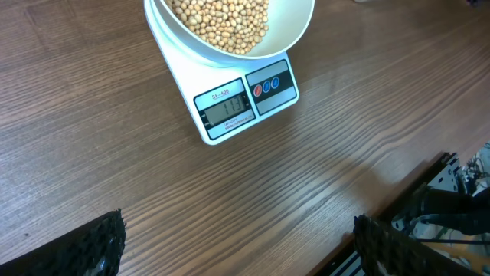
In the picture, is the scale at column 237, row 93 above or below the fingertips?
above
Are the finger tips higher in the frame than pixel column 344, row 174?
no
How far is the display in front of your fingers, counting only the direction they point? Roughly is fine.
roughly 0.22 m
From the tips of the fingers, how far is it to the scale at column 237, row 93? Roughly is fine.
roughly 0.23 m
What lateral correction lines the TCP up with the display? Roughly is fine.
0.02 m to the left
